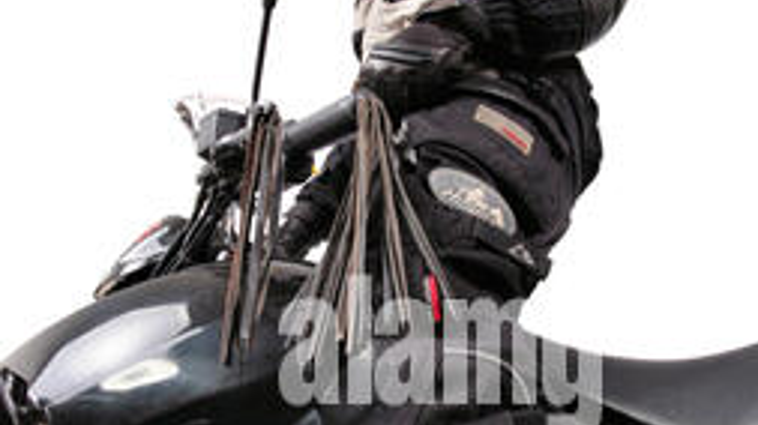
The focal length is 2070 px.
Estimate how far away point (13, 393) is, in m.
2.85
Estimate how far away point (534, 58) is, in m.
2.90
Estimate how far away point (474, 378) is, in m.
2.47
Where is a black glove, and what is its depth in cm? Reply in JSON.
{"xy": [417, 67], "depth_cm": 272.2}
